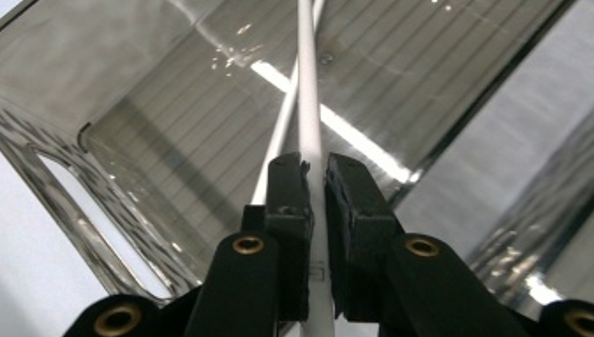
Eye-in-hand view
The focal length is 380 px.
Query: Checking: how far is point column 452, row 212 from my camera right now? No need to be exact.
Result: Relative to the camera, point column 452, row 212 sits at a depth of 181 millimeters.
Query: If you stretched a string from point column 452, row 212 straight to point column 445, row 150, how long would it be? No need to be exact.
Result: Taking depth into account, point column 452, row 212 and point column 445, row 150 are 30 millimeters apart.
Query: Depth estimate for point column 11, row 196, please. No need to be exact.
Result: Looking through the camera, point column 11, row 196 is about 207 millimeters away.
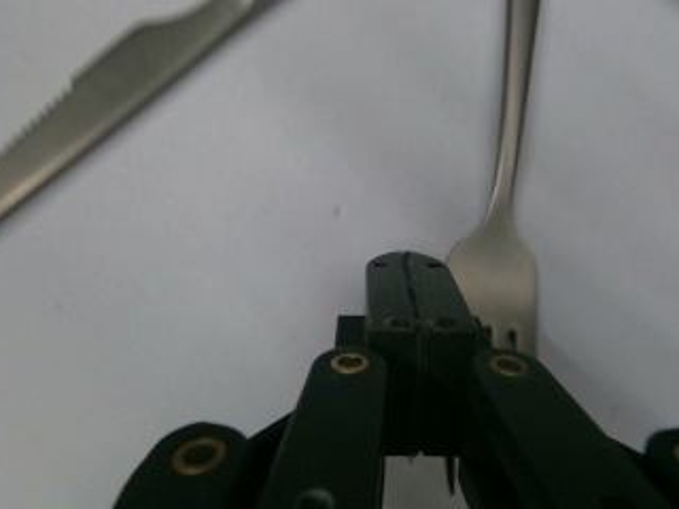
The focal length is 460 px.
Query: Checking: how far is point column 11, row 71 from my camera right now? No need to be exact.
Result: Relative to the camera, point column 11, row 71 sits at a depth of 139 millimeters.
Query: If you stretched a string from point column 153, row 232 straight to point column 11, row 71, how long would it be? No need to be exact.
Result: Taking depth into account, point column 153, row 232 and point column 11, row 71 are 69 millimeters apart.
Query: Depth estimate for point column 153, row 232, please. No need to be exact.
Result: Looking through the camera, point column 153, row 232 is about 125 millimeters away.
